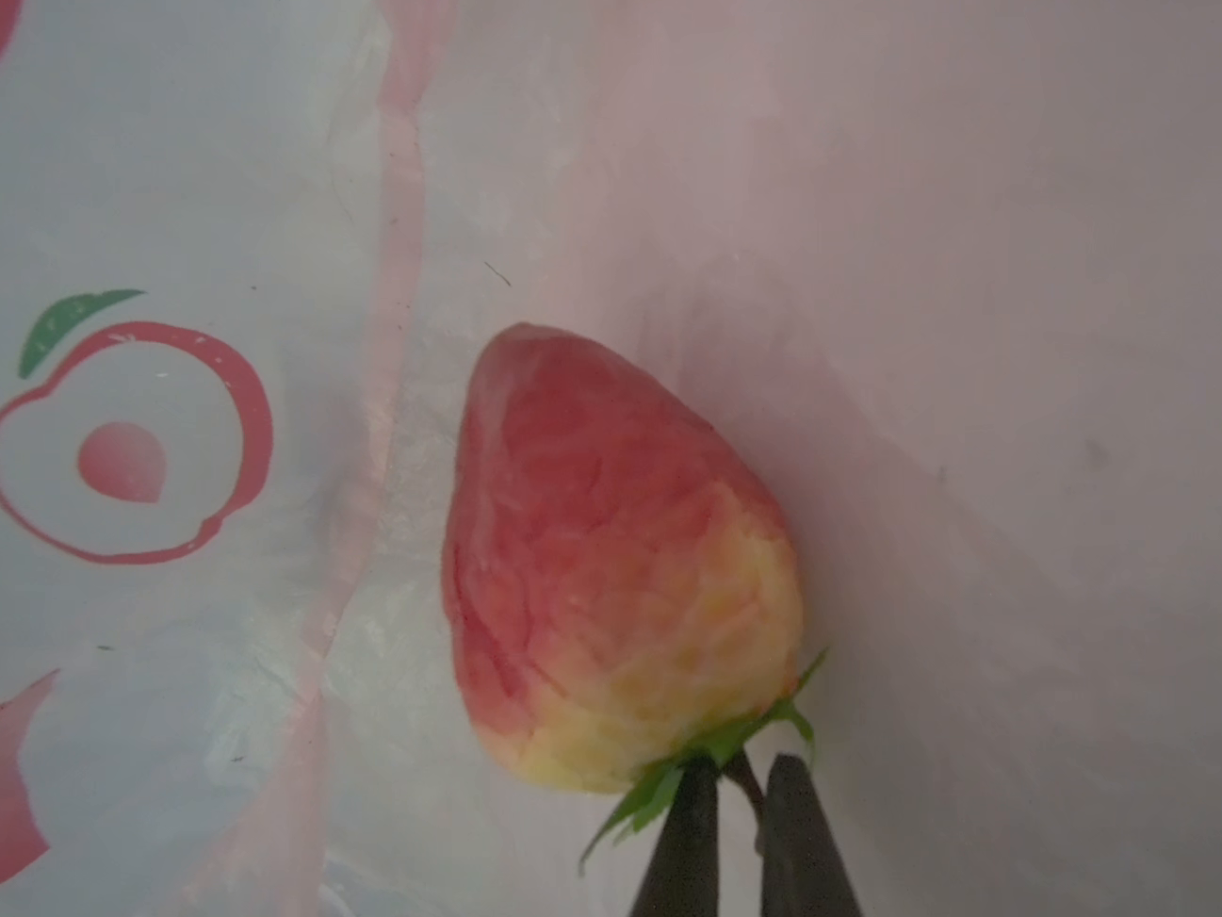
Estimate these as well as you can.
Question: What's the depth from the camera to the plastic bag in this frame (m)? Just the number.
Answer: 0.070

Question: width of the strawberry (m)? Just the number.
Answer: 0.054

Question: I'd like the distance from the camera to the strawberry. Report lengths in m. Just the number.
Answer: 0.085

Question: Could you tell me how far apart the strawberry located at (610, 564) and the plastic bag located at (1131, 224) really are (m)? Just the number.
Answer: 0.072

